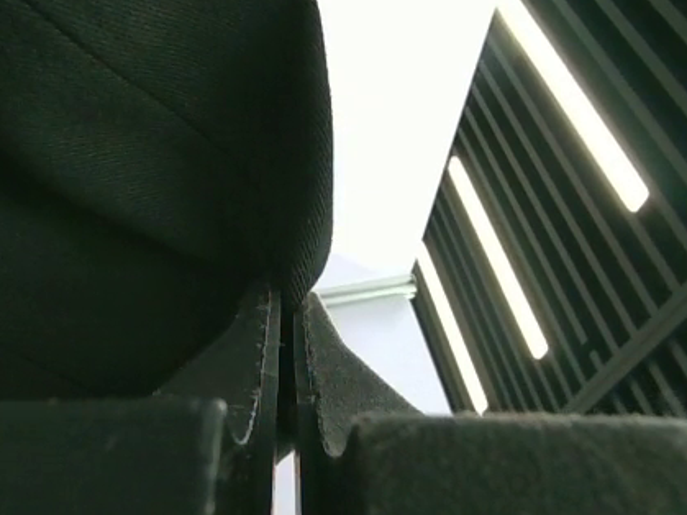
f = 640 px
Prompt: Guess how far the spot at pixel (545, 402) is from the lens. Tell me briefly.
Response: Estimated at 315 cm.

Prompt: Camera-to-spot at pixel (471, 269) range? Tell me briefly.
Response: Somewhere near 357 cm.

Prompt: For this image, determine the depth of the spot at pixel (253, 258). Answer in a sentence.
Response: It's roughly 15 cm from the lens.

Prompt: Can you tell how far the spot at pixel (669, 212) is from the camera? Tell me briefly.
Response: 212 cm or so.

Prompt: What depth does the camera see the spot at pixel (653, 22) at? Tell me briefly.
Response: Close to 208 cm.

Prompt: what is distance of the spot at pixel (666, 360) to the camera
Tell me briefly.
Response: Approximately 228 cm.

